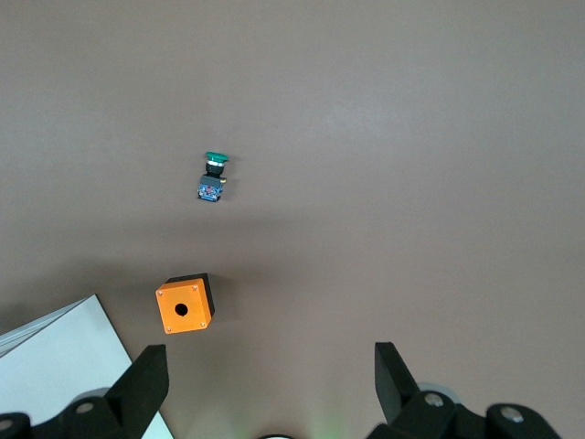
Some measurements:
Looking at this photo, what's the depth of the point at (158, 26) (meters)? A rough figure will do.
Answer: 0.57 metres
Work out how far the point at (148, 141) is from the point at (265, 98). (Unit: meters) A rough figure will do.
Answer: 0.21 metres
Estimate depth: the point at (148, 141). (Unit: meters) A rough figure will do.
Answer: 0.60 metres
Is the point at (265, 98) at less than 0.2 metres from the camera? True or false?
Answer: False
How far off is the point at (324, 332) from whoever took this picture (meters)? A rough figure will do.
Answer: 0.65 metres
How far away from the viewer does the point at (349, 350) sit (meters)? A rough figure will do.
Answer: 0.66 metres
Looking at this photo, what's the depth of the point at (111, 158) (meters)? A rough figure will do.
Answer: 0.60 metres
